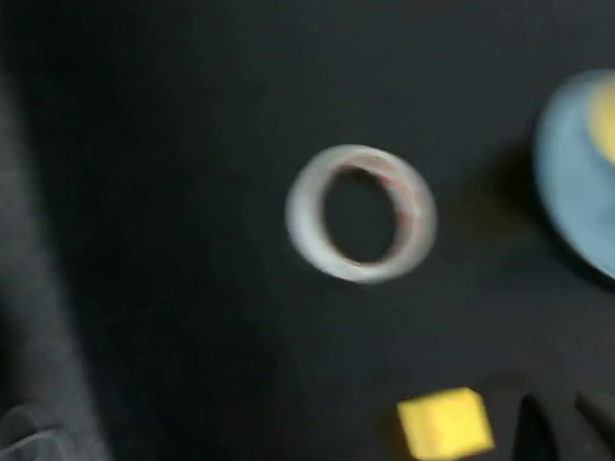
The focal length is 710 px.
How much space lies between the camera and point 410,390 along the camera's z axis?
466 mm

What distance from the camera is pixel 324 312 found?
0.46 metres

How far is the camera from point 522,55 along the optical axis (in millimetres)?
578

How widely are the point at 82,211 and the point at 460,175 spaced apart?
0.27m

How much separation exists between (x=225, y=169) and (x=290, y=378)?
0.14 m

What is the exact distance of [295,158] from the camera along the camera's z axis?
47.8 cm

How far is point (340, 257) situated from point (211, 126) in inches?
4.76

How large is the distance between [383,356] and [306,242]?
3.54 inches

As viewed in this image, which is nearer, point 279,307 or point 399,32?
point 279,307

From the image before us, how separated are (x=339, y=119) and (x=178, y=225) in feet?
0.47

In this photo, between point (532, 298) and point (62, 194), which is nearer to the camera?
point (62, 194)

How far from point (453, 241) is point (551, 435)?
41.9 centimetres

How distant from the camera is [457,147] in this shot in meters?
0.53

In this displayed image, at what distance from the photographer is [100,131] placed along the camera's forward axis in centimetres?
43.3

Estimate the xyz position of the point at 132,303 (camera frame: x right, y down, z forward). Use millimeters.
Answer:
(-103, 43, 414)

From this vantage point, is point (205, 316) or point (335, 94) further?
point (335, 94)

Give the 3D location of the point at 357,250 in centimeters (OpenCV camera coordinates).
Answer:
(3.4, 1.3, 47.8)

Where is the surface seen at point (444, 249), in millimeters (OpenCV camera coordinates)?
(96, 13, 505)

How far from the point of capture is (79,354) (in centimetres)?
40.2

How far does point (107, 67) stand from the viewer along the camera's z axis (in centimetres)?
44.5

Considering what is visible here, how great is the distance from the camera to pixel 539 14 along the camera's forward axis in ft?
1.95
